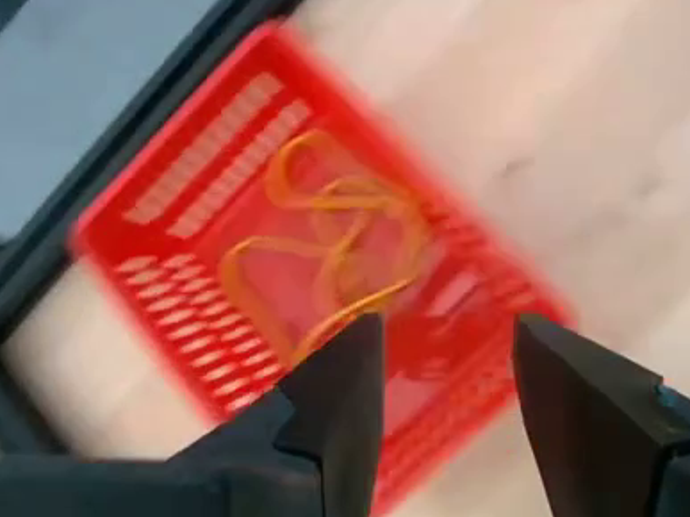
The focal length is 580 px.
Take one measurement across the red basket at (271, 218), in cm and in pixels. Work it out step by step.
Physical size ≈ 15.0 cm
Edge pixels: (159, 132), (465, 439)
Apparent size = √((465 − 159)² + (439 − 132)²) = 433 px
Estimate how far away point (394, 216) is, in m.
0.244
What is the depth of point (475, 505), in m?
0.226
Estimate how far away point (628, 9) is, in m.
0.231
